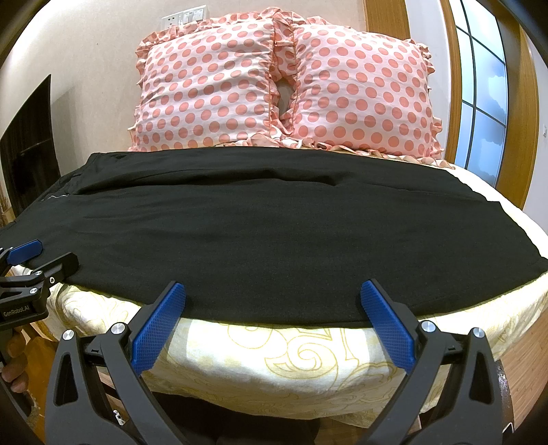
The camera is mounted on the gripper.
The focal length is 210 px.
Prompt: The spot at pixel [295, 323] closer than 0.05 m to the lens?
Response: Nope.

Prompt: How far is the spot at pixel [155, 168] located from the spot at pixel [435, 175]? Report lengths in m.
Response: I'd say 0.465 m.

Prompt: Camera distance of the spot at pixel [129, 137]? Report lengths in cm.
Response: It's about 60.9 cm away.

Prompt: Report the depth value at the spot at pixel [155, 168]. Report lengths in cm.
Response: The depth is 28.0 cm.

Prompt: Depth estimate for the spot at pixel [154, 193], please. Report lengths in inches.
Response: Estimated at 9.2 in.

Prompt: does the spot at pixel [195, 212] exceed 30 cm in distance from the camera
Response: Nope.

